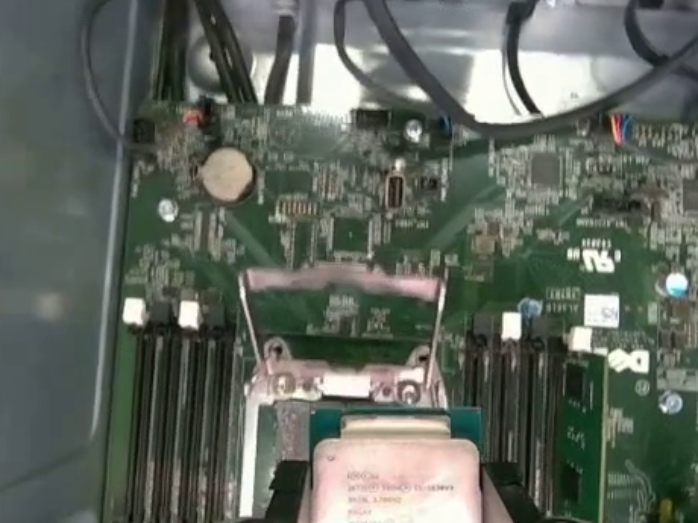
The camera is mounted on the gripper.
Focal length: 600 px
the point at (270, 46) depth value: 0.257 meters
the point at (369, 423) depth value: 0.159 meters
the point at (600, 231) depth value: 0.227 meters
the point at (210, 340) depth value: 0.228 meters
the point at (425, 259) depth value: 0.230 meters
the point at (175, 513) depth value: 0.227 meters
